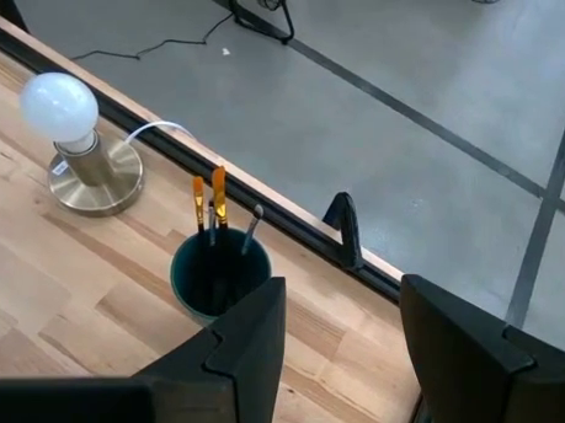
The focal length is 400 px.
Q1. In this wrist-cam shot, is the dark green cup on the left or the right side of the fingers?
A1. The dark green cup is positioned to the gripper's left.

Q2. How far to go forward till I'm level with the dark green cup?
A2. The gripper's remaining advance to be level with the dark green cup is 22.2 centimetres.

